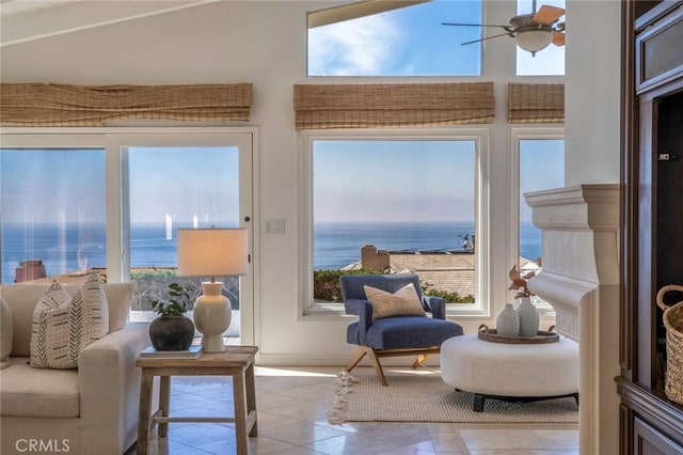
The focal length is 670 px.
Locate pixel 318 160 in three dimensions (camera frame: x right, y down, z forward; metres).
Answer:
(-0.21, -0.60, 6.04)

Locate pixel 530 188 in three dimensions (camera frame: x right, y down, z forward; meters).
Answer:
(1.68, -0.35, 5.91)

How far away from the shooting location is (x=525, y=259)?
5.90 meters

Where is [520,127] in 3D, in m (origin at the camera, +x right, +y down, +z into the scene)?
(1.55, -0.87, 5.79)

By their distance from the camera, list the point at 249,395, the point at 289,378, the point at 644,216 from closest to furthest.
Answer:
the point at 644,216 → the point at 249,395 → the point at 289,378

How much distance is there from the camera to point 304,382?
5184 mm

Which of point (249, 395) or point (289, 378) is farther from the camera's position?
point (289, 378)

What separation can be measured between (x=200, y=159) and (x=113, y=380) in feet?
9.73

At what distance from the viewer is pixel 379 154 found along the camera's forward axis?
6008 mm

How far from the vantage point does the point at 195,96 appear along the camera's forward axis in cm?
571

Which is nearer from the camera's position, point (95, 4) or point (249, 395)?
point (249, 395)

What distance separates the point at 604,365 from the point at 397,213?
3982mm

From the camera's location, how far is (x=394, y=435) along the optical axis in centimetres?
388

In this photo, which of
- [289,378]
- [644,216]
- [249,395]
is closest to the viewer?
[644,216]

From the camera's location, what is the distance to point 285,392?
488 cm

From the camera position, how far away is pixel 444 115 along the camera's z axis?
5.74 m

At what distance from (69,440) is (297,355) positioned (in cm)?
273

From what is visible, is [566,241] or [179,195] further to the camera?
[179,195]

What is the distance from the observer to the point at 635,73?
194 cm

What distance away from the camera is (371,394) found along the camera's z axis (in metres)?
4.79

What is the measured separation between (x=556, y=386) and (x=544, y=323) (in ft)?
5.34

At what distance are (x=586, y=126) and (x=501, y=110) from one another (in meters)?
3.48

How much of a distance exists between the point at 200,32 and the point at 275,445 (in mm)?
3709
